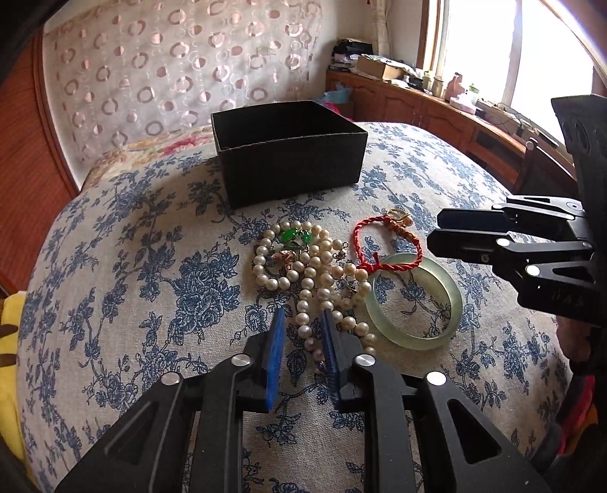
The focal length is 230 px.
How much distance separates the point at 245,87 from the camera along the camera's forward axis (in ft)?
5.064

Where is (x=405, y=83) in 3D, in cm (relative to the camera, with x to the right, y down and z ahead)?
(73.5, -124.9, 120.7)

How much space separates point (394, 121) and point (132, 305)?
1737 mm

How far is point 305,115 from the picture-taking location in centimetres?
25.8

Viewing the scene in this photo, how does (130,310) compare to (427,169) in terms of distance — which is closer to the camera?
(130,310)

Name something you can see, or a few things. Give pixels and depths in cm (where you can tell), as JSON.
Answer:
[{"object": "bed", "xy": [113, 265], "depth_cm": 15.0}, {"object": "green stone", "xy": [292, 234], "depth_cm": 16.1}, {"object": "red cord", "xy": [390, 247]}, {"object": "pale green bangle", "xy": [415, 301]}, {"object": "pearls", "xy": [311, 273], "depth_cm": 14.4}, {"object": "black box", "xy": [292, 151], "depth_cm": 16.9}]

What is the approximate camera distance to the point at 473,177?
271mm

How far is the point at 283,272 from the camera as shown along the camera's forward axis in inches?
5.89

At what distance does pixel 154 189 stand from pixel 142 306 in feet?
0.496

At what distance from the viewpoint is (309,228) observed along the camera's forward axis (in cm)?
17.1

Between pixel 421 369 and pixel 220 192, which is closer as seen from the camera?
pixel 421 369

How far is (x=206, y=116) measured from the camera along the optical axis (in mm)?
1593

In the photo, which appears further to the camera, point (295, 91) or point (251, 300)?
point (295, 91)

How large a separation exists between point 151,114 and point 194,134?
0.900m

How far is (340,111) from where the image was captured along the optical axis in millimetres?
1586

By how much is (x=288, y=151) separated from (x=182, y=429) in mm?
181

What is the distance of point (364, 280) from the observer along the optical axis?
134 millimetres

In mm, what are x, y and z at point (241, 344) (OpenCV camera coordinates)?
(-35, 48, 121)
